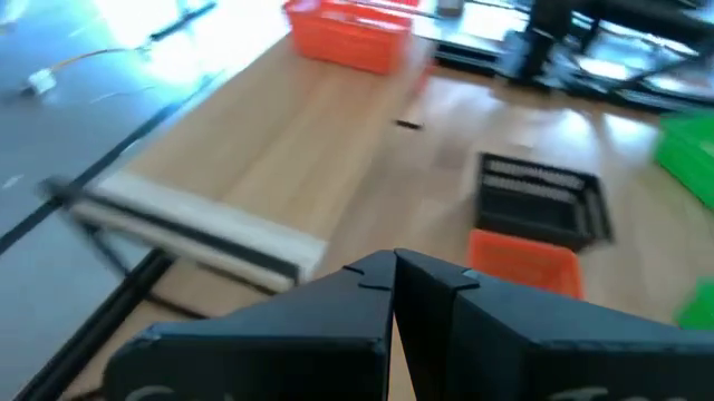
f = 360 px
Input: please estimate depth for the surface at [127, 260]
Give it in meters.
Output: approx. 0.373 m
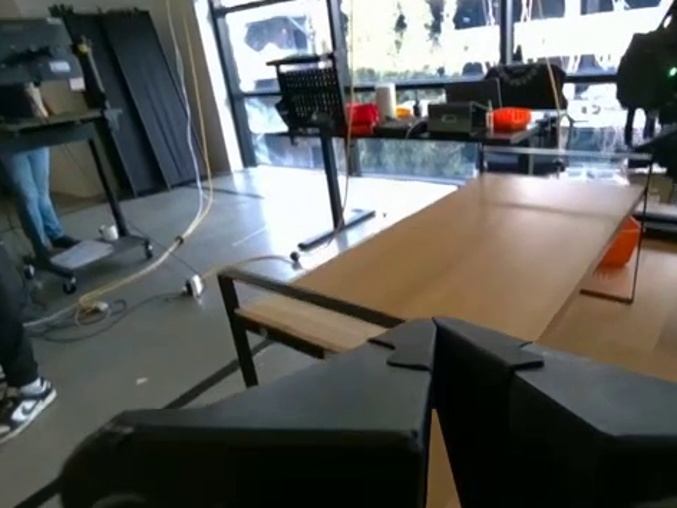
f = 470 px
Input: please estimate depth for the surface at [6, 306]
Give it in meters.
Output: approx. 1.999 m
